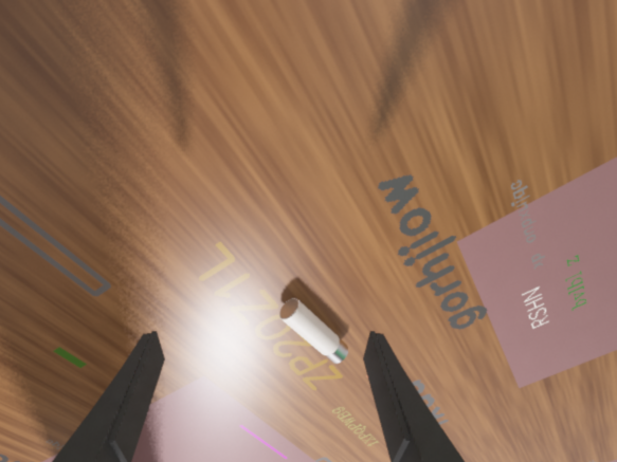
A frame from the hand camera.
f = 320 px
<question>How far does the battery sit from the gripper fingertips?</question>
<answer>About 6.8 cm</answer>
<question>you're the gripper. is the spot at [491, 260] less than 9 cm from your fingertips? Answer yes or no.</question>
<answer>No</answer>
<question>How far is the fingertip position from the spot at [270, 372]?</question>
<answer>About 11.0 cm</answer>
